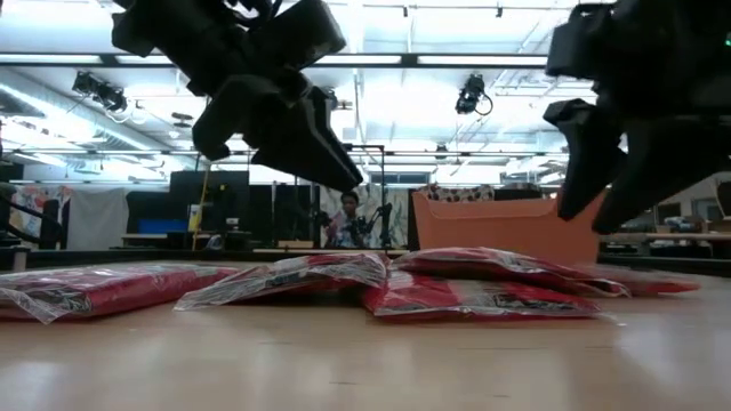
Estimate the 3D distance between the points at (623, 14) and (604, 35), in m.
0.013
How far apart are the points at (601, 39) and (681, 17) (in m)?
0.063
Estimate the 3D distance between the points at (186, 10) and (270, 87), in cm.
12.0
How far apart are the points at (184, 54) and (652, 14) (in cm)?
30.0
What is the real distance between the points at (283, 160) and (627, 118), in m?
0.262
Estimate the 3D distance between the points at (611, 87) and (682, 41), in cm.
4.7
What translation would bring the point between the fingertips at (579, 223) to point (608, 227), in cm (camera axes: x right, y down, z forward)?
0.5, 0.2, -2.5
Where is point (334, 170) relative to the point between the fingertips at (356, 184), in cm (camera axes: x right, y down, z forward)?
-1.7, -0.9, -2.4
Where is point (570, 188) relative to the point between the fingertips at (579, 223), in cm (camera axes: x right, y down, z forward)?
0.2, -2.6, 1.6
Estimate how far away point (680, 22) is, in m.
0.232
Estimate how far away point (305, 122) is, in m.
0.264
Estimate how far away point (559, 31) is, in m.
0.258
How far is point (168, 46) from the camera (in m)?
0.275
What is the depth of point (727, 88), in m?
0.179
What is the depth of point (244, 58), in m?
0.271
